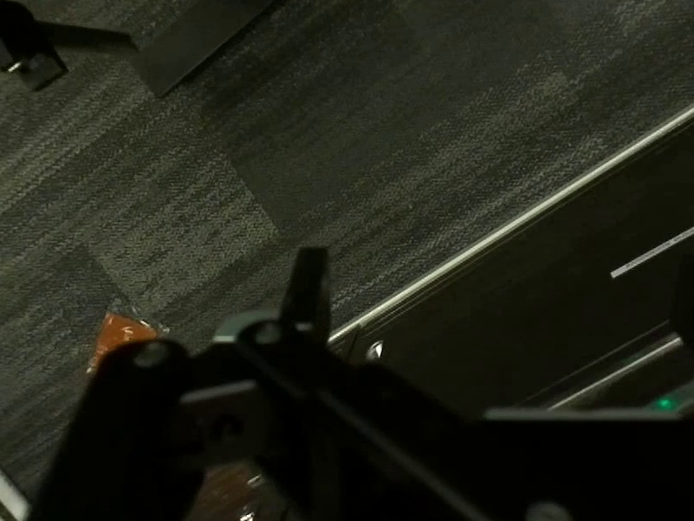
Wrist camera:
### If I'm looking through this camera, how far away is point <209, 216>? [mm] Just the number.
1068

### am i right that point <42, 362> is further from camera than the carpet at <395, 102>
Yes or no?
yes

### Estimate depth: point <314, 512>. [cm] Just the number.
10.3

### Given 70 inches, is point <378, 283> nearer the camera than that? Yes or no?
yes

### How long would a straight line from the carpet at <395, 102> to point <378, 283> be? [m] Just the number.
0.294

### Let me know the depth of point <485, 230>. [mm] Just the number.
998

